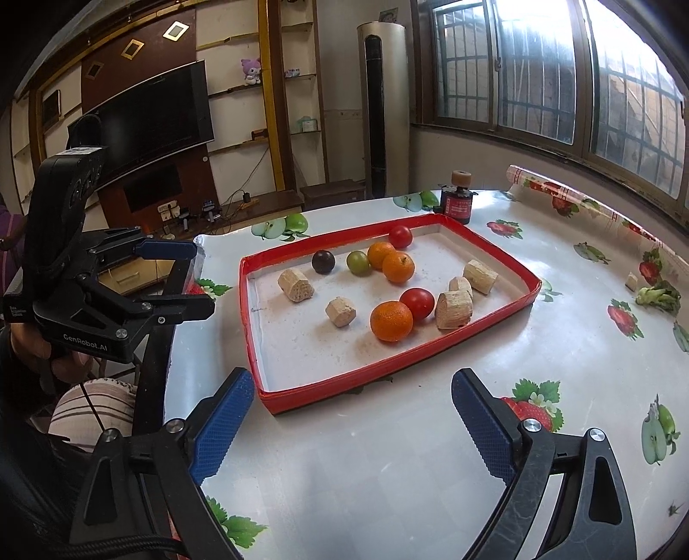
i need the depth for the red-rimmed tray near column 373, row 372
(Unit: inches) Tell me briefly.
7 in or so.
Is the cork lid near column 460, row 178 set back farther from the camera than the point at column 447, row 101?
Nope.
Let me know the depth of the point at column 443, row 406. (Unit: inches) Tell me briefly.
Depth: 7 in.
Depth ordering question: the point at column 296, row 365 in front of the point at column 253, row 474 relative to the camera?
Nope.
